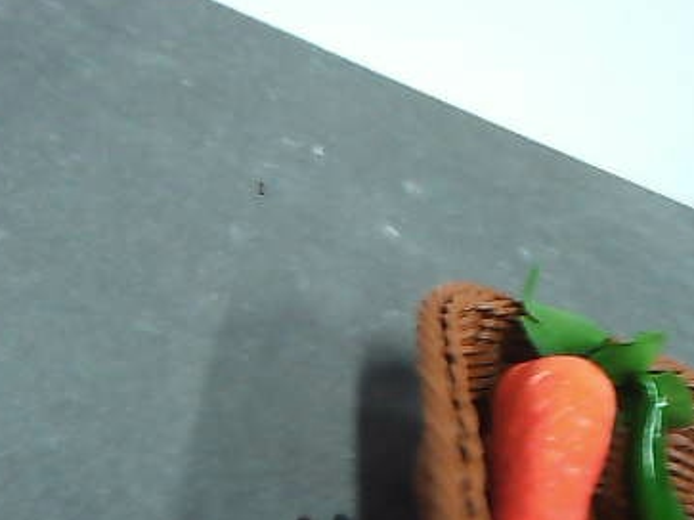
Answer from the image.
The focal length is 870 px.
camera-to-point column 584, row 433 distance:
287 millimetres
point column 677, row 329 depth from viewpoint:
566 millimetres
point column 205, row 226 depth (from camera):
426 millimetres
point column 417, row 274 camera depth:
478 millimetres
point column 593, row 85 camera depth:
761 millimetres
estimated depth of point column 427, row 173:
611 millimetres
point column 545, row 54 observed depth:
747 millimetres
